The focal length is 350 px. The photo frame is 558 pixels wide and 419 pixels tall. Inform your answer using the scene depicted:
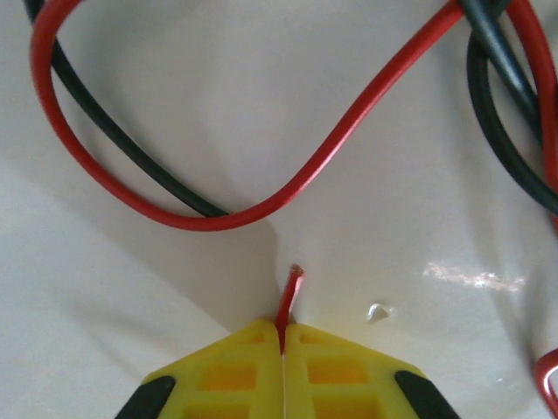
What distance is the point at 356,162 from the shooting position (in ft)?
0.221

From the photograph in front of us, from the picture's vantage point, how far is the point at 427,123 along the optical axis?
63mm

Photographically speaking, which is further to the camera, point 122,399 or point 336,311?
point 122,399

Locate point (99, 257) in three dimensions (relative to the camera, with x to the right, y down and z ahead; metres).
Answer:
(-0.045, 0.012, 0.085)

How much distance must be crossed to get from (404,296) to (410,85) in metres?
0.045

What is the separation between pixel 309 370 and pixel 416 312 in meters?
0.029

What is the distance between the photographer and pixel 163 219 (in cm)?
7.6

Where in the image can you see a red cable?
(289, 293)

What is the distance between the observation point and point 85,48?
67 millimetres

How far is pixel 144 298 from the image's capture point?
0.288 feet

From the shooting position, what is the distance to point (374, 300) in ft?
0.258

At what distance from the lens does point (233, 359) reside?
0.234ft

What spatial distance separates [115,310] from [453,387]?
8.9cm

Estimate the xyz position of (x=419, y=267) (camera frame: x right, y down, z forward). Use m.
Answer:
(0.030, 0.012, 0.074)

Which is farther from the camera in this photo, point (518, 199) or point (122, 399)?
point (122, 399)

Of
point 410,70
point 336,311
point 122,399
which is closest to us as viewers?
point 410,70

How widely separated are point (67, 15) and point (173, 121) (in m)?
0.026

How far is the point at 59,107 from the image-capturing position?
7.2 cm
